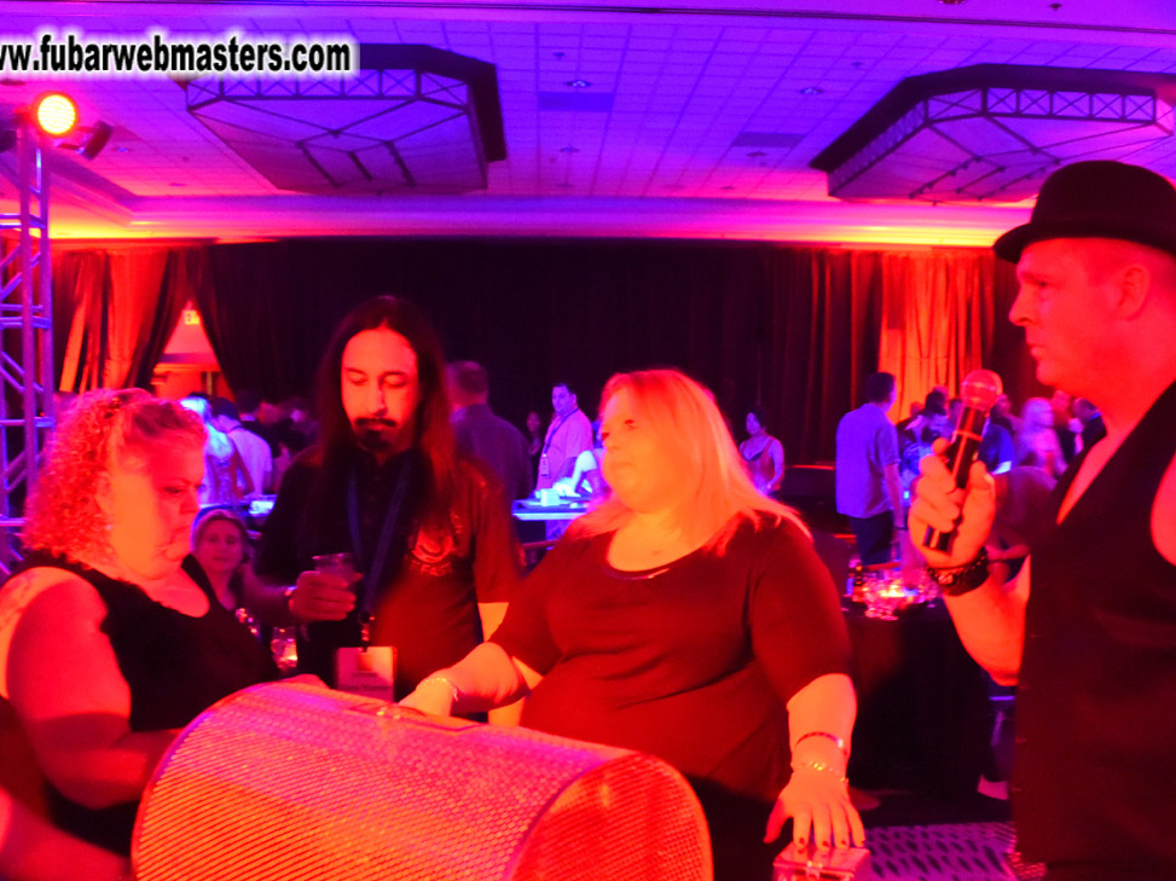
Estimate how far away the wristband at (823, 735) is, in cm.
157.0
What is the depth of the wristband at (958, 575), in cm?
156.0
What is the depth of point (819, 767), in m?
1.543
